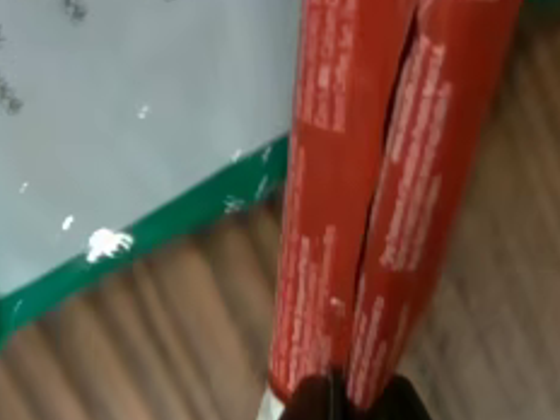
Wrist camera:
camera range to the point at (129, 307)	120 millimetres
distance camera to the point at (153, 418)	126 millimetres
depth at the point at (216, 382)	122 millimetres
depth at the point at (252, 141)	104 millimetres
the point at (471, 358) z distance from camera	114 millimetres
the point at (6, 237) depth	114 millimetres
